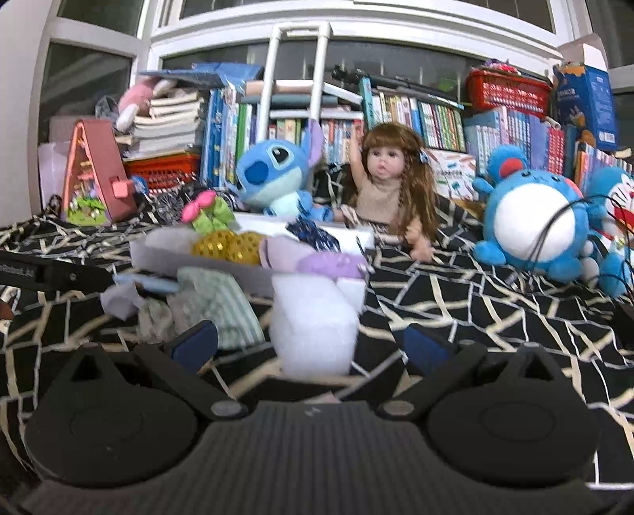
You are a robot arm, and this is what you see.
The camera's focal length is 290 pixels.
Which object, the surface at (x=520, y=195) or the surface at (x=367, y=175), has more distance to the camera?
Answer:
the surface at (x=367, y=175)
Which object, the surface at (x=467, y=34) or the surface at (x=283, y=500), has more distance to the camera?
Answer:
the surface at (x=467, y=34)
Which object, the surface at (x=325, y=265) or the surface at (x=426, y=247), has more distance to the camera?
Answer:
the surface at (x=426, y=247)
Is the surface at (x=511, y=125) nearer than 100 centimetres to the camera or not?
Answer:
yep
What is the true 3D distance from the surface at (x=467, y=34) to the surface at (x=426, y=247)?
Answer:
65.9 centimetres
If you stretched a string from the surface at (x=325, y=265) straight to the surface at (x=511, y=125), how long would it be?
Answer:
57.4 centimetres
